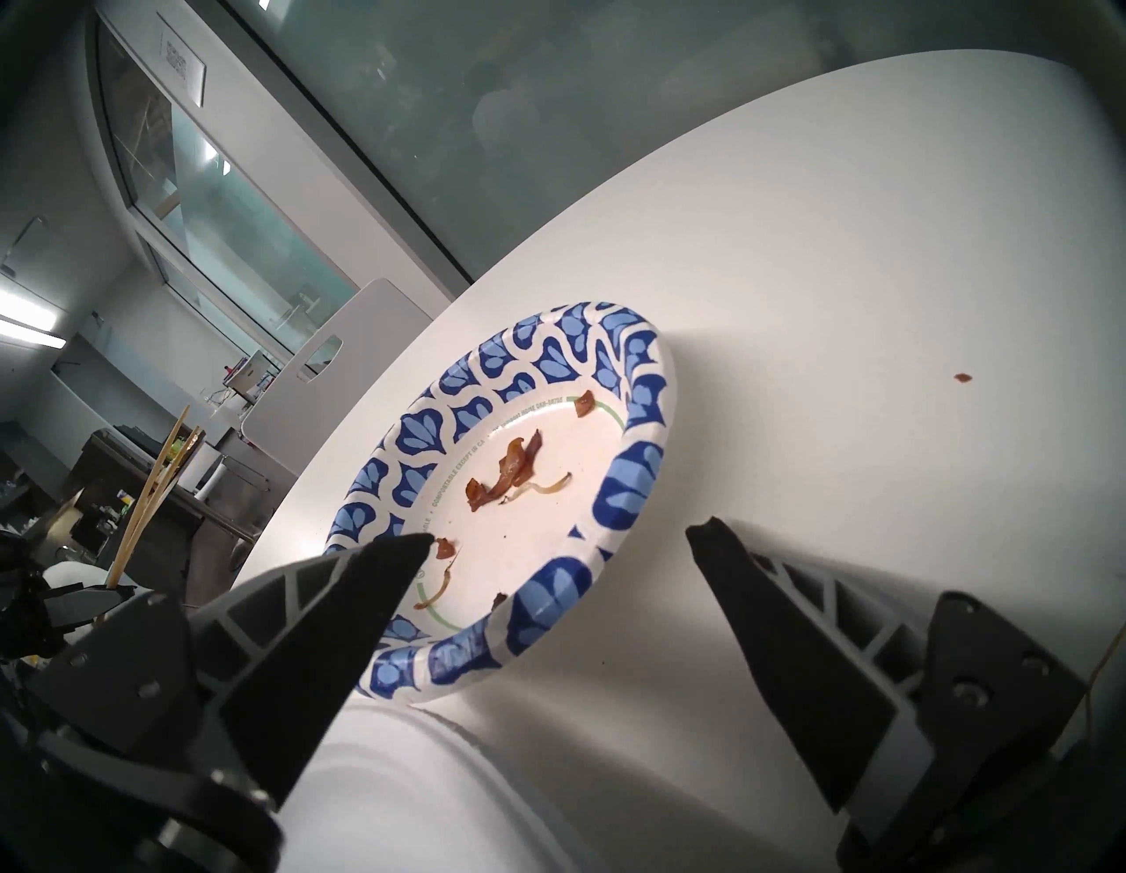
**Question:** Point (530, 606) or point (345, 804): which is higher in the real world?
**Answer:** point (530, 606)

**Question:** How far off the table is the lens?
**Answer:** 0.122 m

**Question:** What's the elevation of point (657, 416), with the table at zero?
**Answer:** 0.042 m

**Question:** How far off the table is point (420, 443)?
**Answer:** 0.029 m

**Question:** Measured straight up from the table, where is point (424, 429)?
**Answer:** 0.032 m

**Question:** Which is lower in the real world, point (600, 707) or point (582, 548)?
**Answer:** point (600, 707)

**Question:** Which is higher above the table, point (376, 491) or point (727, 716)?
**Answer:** point (376, 491)

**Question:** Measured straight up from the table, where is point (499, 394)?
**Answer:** 0.020 m

